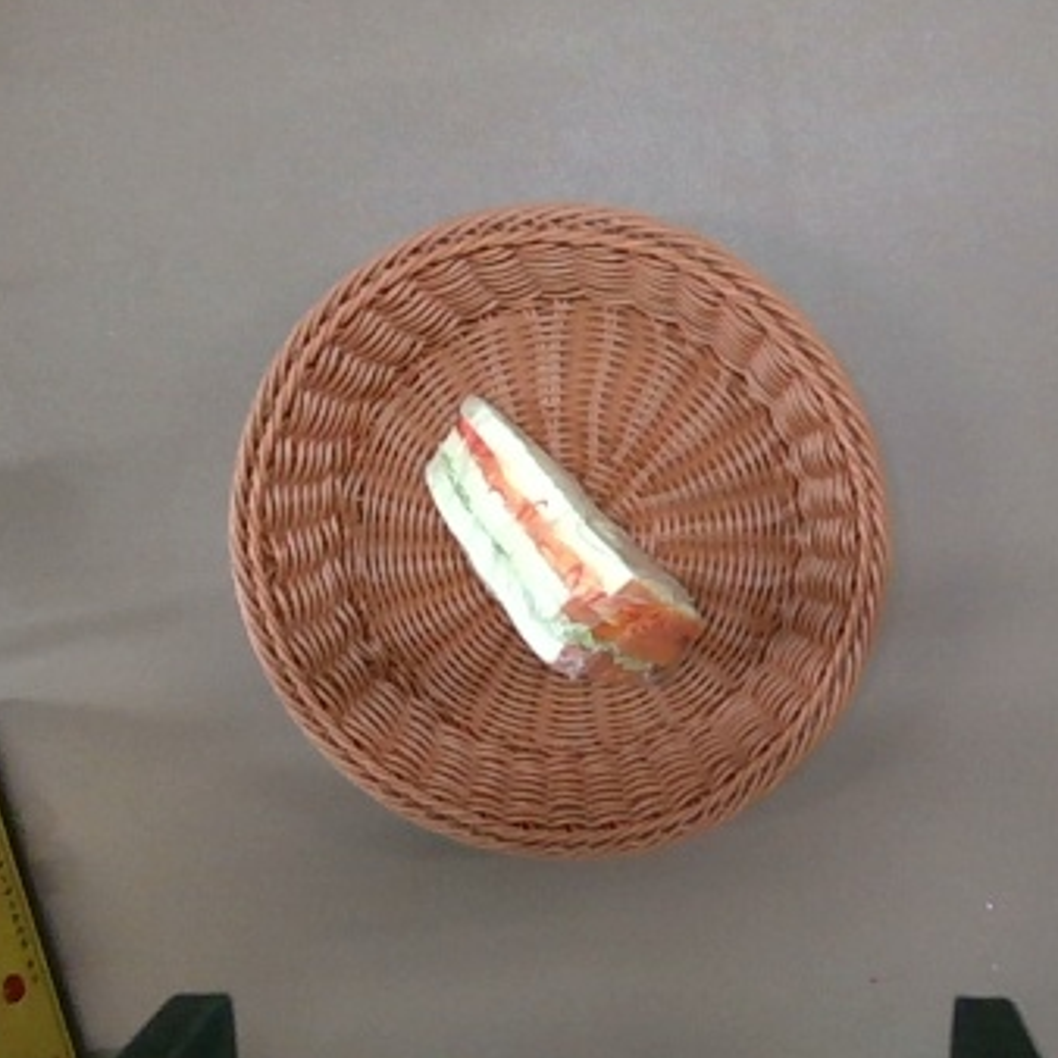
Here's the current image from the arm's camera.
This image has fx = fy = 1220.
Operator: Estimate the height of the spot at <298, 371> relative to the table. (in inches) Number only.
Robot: 2.3
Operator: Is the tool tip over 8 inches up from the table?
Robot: Yes.
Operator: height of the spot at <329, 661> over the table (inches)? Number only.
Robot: 1.5
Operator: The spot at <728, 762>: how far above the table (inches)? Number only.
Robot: 1.7
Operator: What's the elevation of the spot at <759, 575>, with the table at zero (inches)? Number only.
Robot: 0.6
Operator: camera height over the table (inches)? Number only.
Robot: 23.3
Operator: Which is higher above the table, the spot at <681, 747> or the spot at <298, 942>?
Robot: spot at <681, 747>
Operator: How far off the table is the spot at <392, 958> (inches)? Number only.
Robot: 0.0
